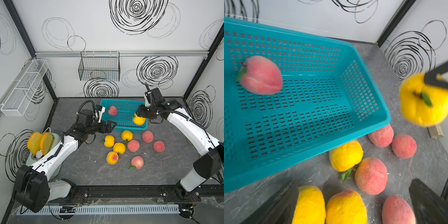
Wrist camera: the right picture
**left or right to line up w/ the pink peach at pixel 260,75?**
Left.

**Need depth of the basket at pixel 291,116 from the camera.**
11.9 in.

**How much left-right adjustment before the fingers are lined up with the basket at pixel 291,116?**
Left by 5.9 in.

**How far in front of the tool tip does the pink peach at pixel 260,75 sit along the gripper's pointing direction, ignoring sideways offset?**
7.4 in.

